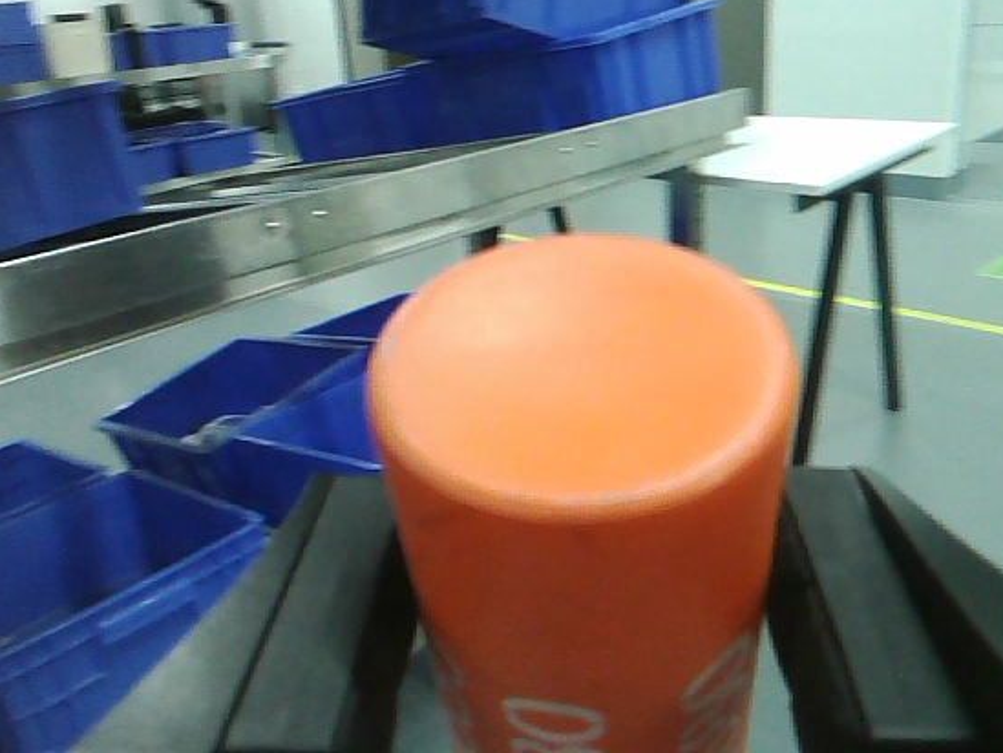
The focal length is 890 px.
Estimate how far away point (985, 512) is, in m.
2.21
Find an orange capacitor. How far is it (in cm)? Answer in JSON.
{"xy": [585, 461], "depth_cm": 7.6}
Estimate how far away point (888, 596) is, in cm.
8.8
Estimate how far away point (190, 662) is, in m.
0.08
